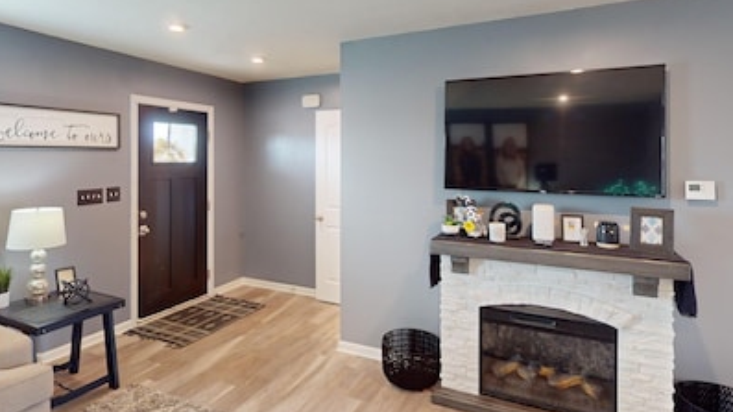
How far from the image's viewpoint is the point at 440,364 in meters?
3.12

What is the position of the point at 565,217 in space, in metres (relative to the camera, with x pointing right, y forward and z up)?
(1.23, 2.91, -0.07)

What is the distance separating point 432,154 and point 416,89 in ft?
1.62

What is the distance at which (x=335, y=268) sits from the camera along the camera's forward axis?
4.98 metres

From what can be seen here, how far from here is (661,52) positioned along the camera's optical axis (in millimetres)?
2739

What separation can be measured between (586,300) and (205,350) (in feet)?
9.35

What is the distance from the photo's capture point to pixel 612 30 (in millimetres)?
2828

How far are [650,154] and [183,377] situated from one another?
132 inches

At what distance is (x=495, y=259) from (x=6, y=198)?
3395mm

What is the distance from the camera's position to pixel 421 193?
3348 millimetres

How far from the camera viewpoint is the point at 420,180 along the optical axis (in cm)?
335

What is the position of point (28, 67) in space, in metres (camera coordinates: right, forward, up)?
(-2.51, 3.13, 1.02)

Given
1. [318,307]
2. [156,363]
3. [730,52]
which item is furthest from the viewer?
[318,307]

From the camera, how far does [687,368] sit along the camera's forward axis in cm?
277

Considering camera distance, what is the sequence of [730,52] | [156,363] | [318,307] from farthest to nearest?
[318,307], [156,363], [730,52]

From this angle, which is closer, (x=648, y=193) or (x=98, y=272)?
(x=648, y=193)

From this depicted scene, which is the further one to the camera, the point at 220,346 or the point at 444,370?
the point at 220,346

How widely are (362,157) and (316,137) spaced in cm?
158

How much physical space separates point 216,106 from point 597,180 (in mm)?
3866

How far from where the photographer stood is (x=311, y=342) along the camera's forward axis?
3.88 metres

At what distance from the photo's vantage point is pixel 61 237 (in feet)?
9.63

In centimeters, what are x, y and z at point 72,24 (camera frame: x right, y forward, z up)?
(-209, 302, 128)

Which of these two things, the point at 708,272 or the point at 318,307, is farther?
the point at 318,307
